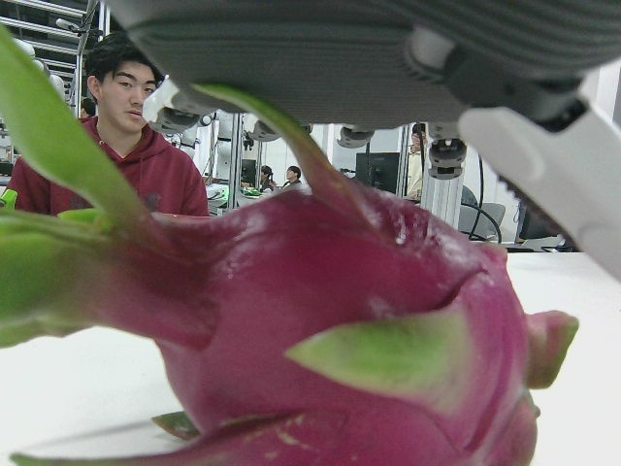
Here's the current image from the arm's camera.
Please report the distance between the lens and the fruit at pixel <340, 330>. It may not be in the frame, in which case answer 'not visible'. ~0.109 m
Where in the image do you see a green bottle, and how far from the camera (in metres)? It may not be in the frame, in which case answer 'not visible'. not visible
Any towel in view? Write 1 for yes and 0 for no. 0
